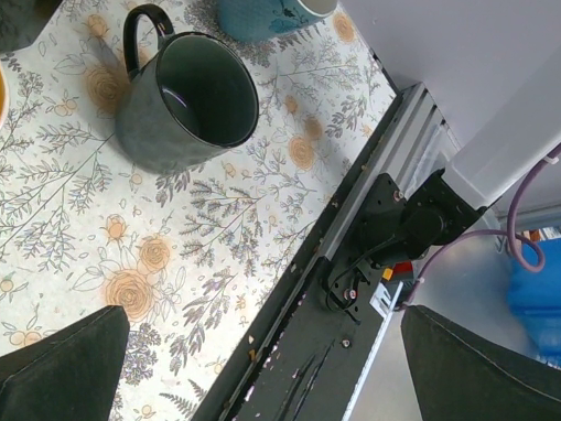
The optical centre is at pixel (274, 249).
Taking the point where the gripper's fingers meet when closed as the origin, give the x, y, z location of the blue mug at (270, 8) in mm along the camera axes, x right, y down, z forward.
(-1, -235, 273)
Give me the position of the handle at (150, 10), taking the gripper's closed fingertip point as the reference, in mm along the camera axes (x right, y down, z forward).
(-88, -193, 194)
